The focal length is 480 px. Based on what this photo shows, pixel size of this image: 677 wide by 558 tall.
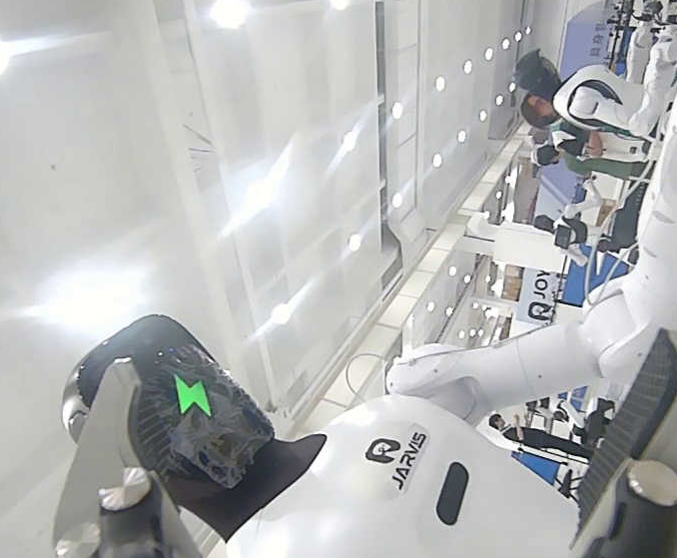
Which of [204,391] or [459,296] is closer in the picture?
[204,391]

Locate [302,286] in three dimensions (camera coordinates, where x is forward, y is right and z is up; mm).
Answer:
(5501, -340, -84)

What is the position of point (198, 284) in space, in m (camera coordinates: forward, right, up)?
(4.441, -1.226, -0.048)

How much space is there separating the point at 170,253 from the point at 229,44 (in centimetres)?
193.2

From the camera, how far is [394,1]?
6.15 m

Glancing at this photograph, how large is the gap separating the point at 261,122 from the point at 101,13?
64.96 inches

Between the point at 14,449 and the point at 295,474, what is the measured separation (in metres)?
3.81

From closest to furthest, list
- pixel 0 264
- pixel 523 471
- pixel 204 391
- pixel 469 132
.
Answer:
1. pixel 523 471
2. pixel 204 391
3. pixel 0 264
4. pixel 469 132

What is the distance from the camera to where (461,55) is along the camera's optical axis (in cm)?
752.3

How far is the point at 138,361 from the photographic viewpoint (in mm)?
534

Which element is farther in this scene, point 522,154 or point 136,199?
point 522,154

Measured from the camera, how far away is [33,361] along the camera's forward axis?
344.1 cm

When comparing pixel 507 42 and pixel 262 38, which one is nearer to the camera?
pixel 262 38

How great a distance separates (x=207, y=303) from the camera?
178.54 inches

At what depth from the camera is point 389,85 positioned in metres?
6.33

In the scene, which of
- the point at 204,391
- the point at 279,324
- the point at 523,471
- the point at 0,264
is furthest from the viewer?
the point at 279,324

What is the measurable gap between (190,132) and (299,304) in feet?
7.05

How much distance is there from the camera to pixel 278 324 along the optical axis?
17.409 ft

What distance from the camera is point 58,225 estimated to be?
3.49 meters

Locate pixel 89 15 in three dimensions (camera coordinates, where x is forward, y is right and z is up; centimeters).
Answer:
(349.8, -171.0, 183.4)

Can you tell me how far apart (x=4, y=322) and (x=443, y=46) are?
21.505 feet

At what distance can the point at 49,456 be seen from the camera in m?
3.56

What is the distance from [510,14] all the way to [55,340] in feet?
27.49
